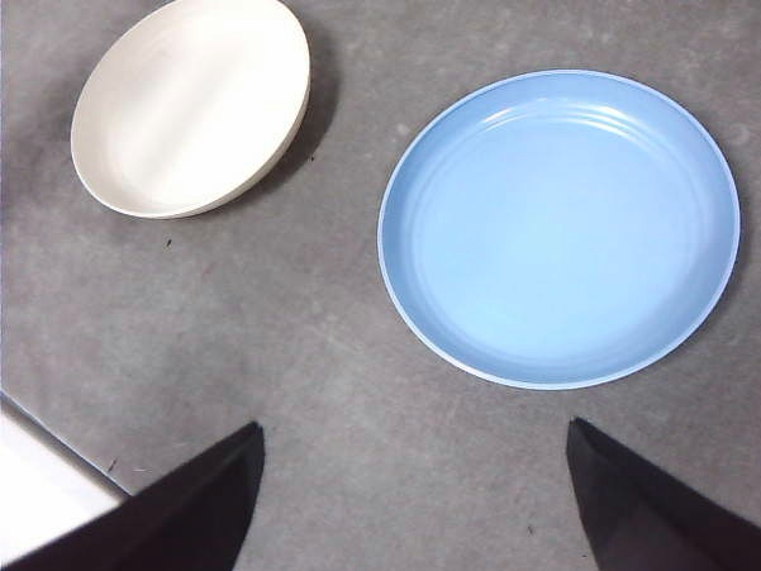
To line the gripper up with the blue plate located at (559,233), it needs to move 3 inches to the right.
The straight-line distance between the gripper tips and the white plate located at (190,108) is 16 inches.
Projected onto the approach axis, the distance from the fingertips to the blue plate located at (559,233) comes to 9 inches.
